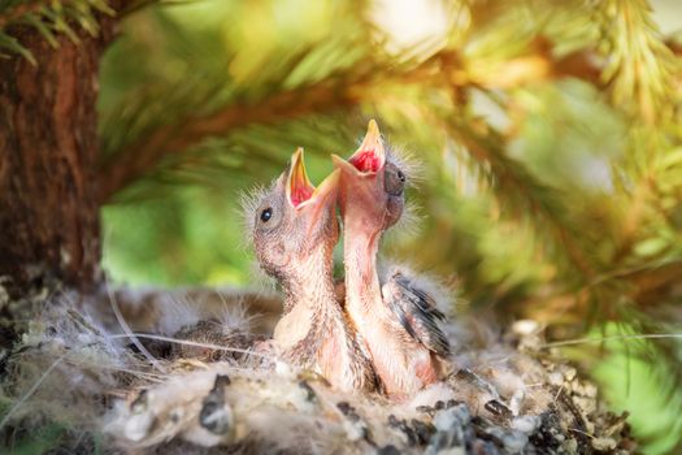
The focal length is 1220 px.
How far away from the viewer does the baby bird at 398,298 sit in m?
0.25 m.
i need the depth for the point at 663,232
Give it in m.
0.27 m.
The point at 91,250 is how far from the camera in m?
0.29 m.
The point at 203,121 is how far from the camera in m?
0.29 m.
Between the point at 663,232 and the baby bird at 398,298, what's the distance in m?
0.06 m.
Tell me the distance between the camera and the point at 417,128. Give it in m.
0.27 m.
